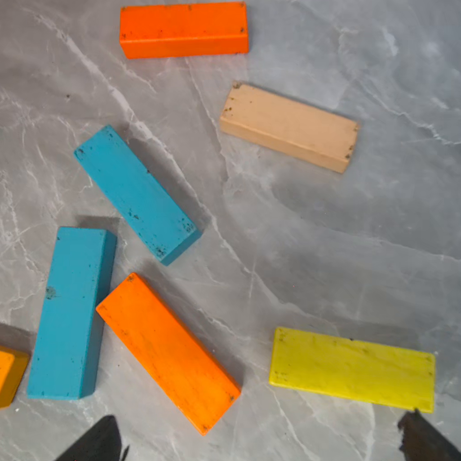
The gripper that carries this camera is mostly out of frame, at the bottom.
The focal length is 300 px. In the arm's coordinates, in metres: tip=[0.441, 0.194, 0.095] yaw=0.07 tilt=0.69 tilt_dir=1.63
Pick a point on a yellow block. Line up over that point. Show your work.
Yellow block: pixel (352, 369)
Where the gripper would land: (262, 388)
Error right in the picture ≈ 0.049 m
Error up in the picture ≈ 0.013 m
Picture right, in the arm's axes = (cos(yaw), sin(yaw)) = (cos(0.07), sin(0.07)) = (0.998, 0.070)
Picture up, in the arm's axes = (-sin(yaw), cos(yaw)) = (-0.070, 0.998)
Move = error right * picture right + error up * picture up = 0.049 * (0.998, 0.070) + 0.013 * (-0.070, 0.998) = (0.048, 0.016) m
New position = tip + move = (0.441, 0.194) + (0.048, 0.016) = (0.489, 0.210) m
Distance to move = sqrt(0.048^2 + 0.016^2) = 0.051 m
Lined up before moving (within 0.02 m)? 0.051 >= 0.02, so no
